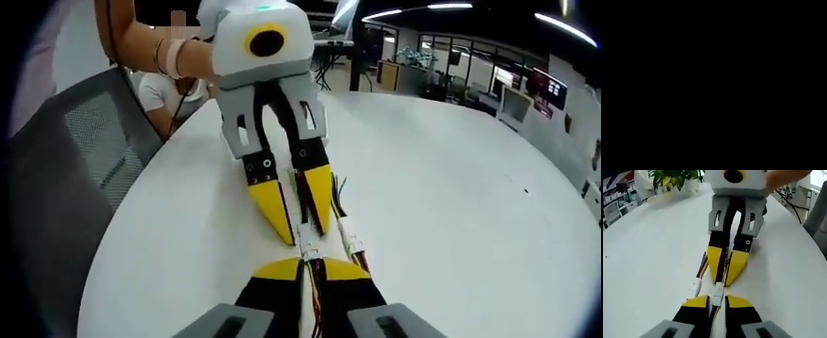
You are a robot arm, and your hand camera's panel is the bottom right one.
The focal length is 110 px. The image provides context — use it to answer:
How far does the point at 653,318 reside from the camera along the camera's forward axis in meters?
0.11

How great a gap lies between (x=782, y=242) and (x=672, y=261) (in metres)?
0.22

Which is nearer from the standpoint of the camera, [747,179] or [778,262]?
[747,179]

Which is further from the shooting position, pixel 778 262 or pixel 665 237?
pixel 665 237

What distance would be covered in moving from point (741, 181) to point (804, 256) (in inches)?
7.05

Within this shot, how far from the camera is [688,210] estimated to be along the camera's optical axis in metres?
0.41

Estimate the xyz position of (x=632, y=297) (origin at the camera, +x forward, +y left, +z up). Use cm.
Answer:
(13.4, 13.9, -7.7)

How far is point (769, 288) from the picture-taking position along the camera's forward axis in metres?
0.13

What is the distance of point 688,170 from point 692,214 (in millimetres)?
370

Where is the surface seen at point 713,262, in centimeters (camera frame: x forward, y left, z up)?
(14.3, 0.3, -1.1)

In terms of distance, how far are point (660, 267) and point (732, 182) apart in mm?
182

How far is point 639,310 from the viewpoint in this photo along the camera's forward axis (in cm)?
11.7

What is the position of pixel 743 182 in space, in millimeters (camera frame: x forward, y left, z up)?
(106, -34, 85)

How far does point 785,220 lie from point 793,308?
0.26m

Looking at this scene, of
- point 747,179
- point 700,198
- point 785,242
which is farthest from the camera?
point 700,198

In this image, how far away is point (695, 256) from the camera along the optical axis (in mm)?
196

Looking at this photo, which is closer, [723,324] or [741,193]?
[723,324]

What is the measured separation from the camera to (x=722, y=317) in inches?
4.42

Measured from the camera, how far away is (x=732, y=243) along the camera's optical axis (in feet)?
0.70

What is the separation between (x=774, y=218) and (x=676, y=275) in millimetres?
304

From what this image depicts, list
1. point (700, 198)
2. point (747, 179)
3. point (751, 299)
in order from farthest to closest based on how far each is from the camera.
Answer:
point (700, 198), point (751, 299), point (747, 179)

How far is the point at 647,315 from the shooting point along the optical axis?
0.11m

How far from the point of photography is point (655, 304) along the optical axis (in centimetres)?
12.7
